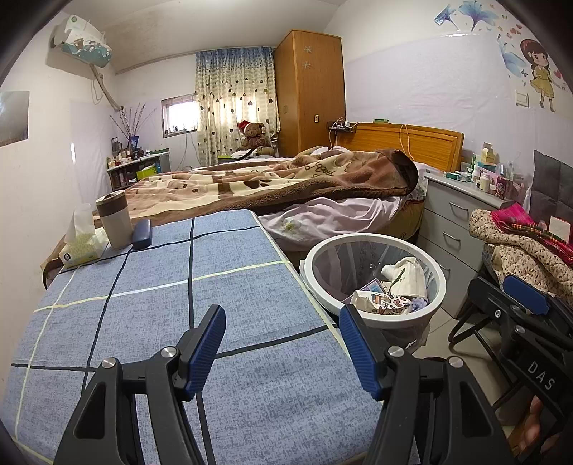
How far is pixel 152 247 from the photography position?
0.429 m

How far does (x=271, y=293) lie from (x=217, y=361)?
0.404 ft

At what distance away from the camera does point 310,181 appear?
0.783 m

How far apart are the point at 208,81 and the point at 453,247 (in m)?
2.902

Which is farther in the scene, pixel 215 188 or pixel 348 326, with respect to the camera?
pixel 215 188

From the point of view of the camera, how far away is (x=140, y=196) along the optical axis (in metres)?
1.031

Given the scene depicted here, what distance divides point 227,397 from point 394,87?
1.993 metres

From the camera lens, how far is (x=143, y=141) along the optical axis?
2.108m

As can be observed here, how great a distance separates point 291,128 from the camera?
210.7 centimetres

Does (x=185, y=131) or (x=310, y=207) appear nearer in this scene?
(x=310, y=207)

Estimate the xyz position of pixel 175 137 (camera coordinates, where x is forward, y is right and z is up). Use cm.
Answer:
(225.6, -136.9, 142.6)

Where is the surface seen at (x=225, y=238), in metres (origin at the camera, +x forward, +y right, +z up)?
(0.443, -0.120, 0.026)

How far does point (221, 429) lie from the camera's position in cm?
13.9

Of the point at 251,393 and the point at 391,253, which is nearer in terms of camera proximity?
the point at 251,393

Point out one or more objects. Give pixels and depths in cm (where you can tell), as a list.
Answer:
- white round trash bin (434,304): 24.0 cm
- blue checked table (187,285): 31.7 cm
- bed (280,183)
- brown-and-white cup (114,218): 40.2 cm
- dark blue case (142,233): 45.0 cm
- tissue pack (81,246)

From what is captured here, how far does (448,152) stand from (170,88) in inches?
115.75

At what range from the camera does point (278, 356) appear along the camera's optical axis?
211 millimetres

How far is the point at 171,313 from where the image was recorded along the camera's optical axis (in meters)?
0.265
